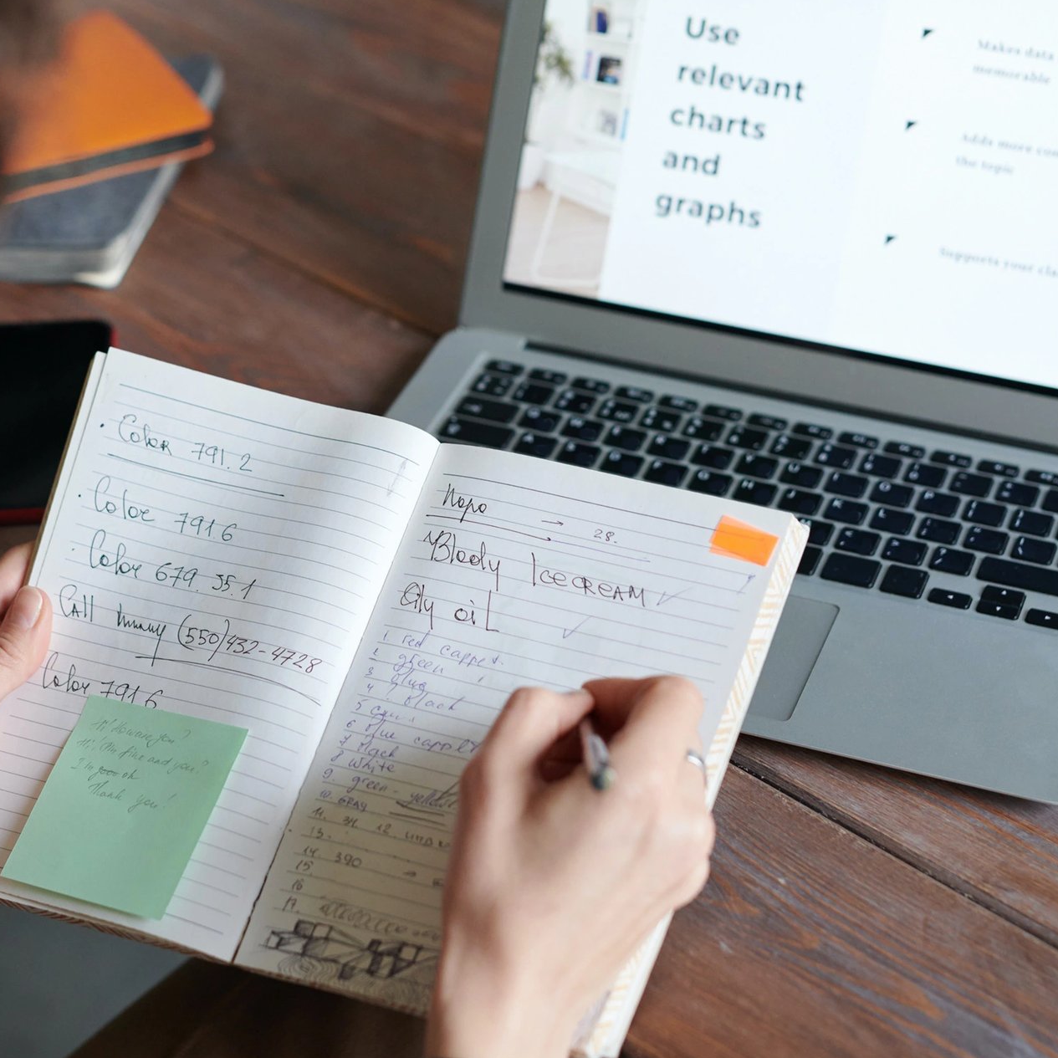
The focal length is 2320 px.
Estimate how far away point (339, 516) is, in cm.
93.3
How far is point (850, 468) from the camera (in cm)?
98.6
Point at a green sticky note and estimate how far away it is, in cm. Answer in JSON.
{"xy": [125, 806], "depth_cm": 87.5}
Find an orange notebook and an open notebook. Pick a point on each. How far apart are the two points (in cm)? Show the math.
Orange notebook: pixel (103, 114), depth ≈ 117.9 cm
Open notebook: pixel (347, 653), depth ≈ 90.8 cm
Difference across the image ≈ 28.2 cm
Depth difference = 117.9 − 90.8 = 27.1 cm
Total distance = √(difference across the image² + depth difference²) = √(28.2² + 27.1²) = 39.1 cm
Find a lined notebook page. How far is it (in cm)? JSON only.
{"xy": [196, 611], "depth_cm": 92.3}
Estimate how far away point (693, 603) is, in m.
0.891
